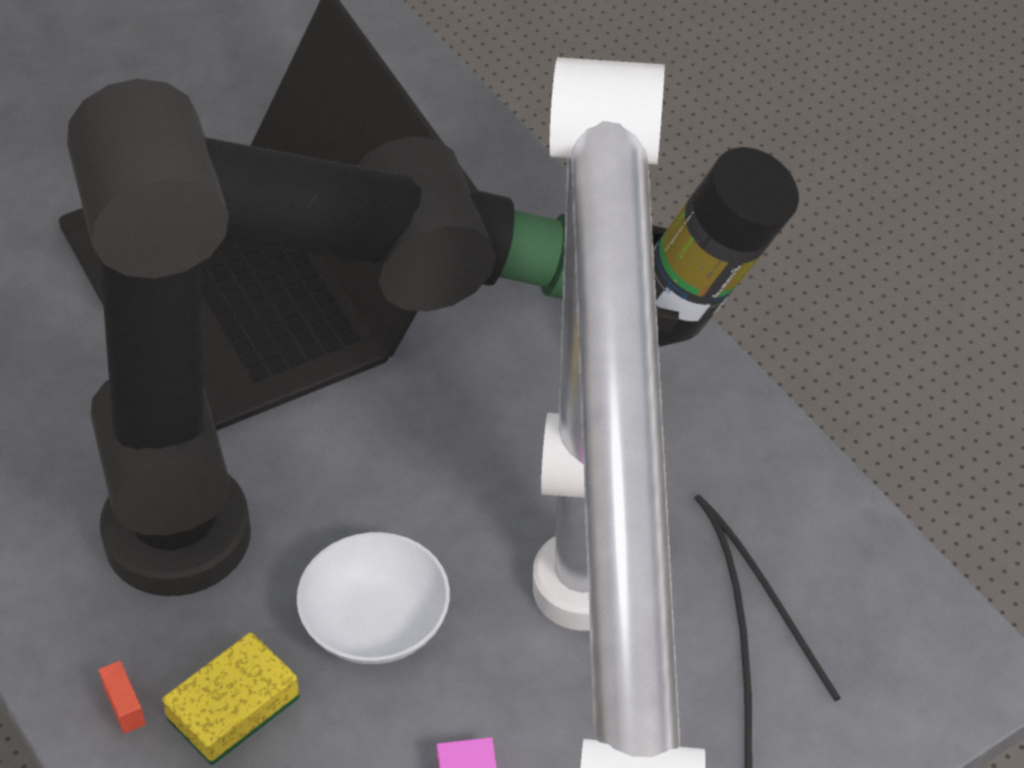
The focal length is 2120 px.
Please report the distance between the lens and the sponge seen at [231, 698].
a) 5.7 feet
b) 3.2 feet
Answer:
a) 5.7 feet
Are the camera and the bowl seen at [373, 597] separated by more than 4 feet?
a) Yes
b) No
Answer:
a) Yes
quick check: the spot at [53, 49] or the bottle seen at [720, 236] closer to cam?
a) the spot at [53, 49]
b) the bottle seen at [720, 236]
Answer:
b) the bottle seen at [720, 236]
